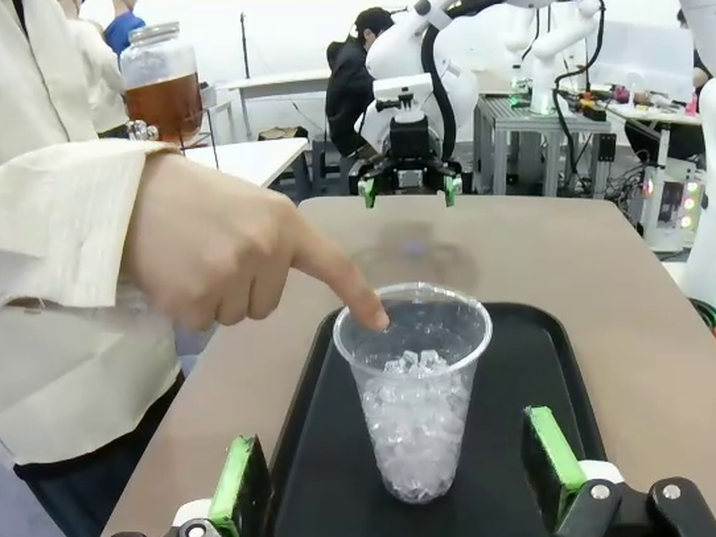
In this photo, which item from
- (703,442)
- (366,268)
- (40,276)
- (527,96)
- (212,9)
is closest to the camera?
(40,276)

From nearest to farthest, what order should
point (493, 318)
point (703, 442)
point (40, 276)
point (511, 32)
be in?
point (40, 276) < point (703, 442) < point (493, 318) < point (511, 32)

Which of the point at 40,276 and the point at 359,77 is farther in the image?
the point at 359,77

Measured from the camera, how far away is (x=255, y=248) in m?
0.238

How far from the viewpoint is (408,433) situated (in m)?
0.275

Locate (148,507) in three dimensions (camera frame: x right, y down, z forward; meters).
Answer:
(-0.175, 0.191, 0.330)

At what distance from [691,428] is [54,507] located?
2.361ft

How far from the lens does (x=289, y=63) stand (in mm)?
3797

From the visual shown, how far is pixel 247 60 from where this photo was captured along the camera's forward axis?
12.428 ft

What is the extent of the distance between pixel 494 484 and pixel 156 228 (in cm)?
29.8

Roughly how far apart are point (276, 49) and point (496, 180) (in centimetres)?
238.9

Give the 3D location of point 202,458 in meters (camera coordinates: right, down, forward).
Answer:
(-0.138, 0.162, 0.377)

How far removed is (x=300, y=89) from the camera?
3296 mm

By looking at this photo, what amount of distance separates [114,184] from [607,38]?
2573mm

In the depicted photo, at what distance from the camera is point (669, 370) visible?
41.8 cm

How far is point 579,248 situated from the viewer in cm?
66.0

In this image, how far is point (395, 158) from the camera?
1.969 feet

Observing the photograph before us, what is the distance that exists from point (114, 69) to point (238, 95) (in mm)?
1672

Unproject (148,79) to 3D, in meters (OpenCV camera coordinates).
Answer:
(-0.408, -0.369, 0.819)

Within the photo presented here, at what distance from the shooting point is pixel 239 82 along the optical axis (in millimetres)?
3293

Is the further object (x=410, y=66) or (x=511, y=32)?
(x=511, y=32)

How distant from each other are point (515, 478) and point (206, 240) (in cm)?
28.8

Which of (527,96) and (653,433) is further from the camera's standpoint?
(527,96)
